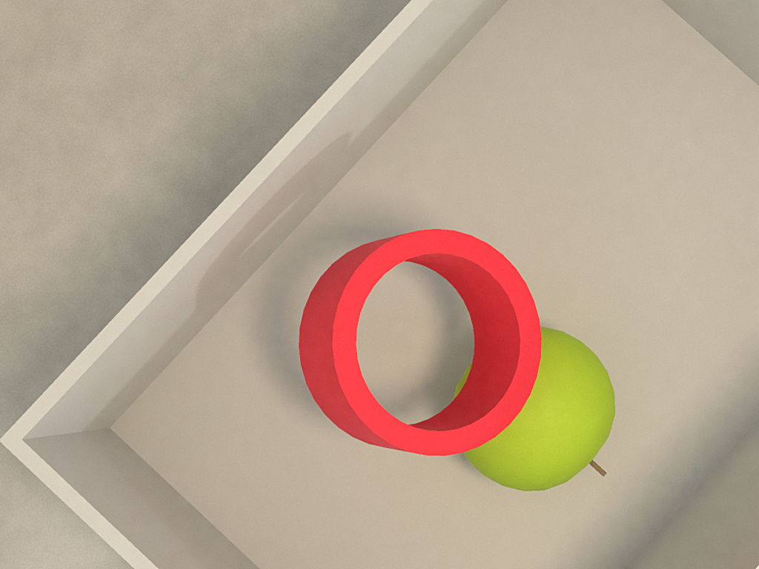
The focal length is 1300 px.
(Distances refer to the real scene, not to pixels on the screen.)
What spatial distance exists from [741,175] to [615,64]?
0.294 feet

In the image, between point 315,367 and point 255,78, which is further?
point 255,78

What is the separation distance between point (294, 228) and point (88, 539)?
0.641ft

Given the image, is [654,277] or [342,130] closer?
[342,130]

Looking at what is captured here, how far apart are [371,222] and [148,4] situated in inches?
6.68

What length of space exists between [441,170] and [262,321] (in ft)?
0.409

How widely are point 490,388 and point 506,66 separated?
0.201m

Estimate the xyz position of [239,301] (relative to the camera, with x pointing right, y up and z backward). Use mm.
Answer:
(-74, -9, -686)

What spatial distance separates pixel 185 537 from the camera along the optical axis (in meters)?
0.598

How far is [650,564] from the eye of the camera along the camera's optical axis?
640mm

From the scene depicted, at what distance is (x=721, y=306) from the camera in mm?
685

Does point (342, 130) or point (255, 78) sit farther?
point (255, 78)

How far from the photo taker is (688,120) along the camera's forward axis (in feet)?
2.276

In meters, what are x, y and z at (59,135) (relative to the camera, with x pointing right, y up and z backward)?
(-0.172, 0.080, -0.697)

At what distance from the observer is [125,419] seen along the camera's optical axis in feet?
2.235

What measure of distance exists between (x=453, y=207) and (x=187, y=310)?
0.537 ft

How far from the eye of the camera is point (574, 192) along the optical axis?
691 millimetres

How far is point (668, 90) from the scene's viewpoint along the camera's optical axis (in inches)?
27.36

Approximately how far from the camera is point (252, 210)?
55.0 cm

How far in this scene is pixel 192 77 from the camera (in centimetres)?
69.9

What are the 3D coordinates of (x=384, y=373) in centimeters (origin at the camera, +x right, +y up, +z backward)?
(0.3, -4.7, -68.3)
